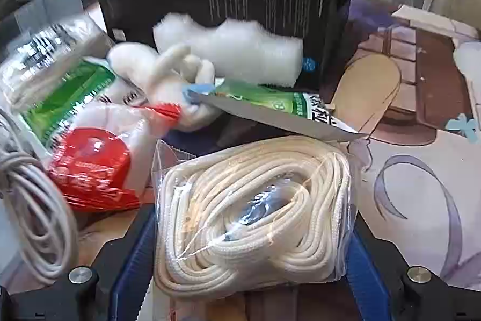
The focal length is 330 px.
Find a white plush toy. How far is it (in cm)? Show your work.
Position in the image: (163, 75)
Edges: (148, 100), (190, 53)
Span in pixels = sqrt((190 - 148)^2 + (100 - 53)^2) = 63 px
Physical span ≈ 3.5 cm
Distance from the camera = focal length * physical span / span in pixels = 330 * 3.5 / 63 = 18.3 cm
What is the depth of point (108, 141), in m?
0.144
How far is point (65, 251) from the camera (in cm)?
11.3
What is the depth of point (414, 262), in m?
0.123
